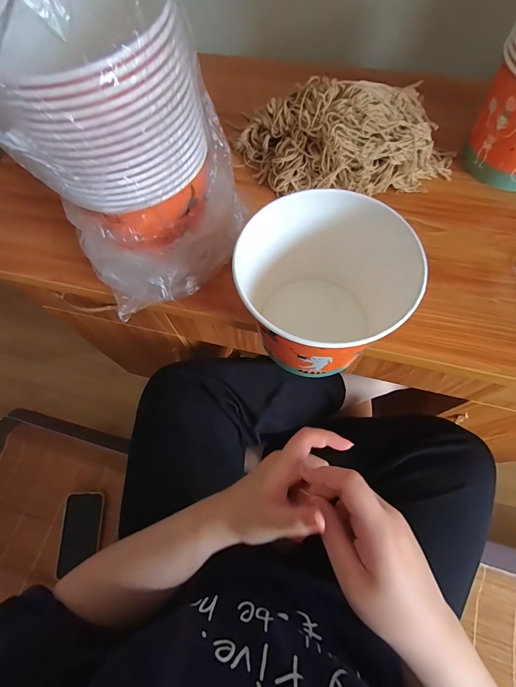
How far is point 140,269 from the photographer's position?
391mm

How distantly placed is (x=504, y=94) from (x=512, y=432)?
55.5 cm

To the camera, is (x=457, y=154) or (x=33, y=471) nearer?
(x=457, y=154)

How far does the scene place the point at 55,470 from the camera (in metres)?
0.658

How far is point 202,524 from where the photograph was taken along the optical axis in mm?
326

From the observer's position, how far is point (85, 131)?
0.242 metres

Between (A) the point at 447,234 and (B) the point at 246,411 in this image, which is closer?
(A) the point at 447,234

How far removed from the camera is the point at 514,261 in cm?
42.9

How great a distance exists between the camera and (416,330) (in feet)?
1.343

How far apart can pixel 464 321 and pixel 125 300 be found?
16.93 inches

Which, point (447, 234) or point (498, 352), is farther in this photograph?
point (447, 234)

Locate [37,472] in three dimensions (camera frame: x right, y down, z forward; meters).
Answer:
(-0.439, 0.257, 0.657)

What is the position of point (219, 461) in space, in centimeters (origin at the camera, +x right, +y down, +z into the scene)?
(-6.4, 19.9, 55.5)

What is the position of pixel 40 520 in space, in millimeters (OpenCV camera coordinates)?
(-419, 342, 636)

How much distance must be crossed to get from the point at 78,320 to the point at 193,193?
0.416 meters

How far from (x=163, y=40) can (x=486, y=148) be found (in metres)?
0.438

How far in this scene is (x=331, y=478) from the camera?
0.268m

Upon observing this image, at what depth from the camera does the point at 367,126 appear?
434 millimetres

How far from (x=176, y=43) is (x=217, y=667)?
49.0cm

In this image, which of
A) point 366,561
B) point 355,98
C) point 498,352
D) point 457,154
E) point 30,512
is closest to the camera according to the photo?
point 366,561

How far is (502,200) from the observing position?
18.43 inches

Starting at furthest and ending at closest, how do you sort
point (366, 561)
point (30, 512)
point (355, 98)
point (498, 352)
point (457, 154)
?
point (30, 512) > point (457, 154) > point (355, 98) > point (498, 352) > point (366, 561)

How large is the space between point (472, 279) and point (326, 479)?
1.092 ft
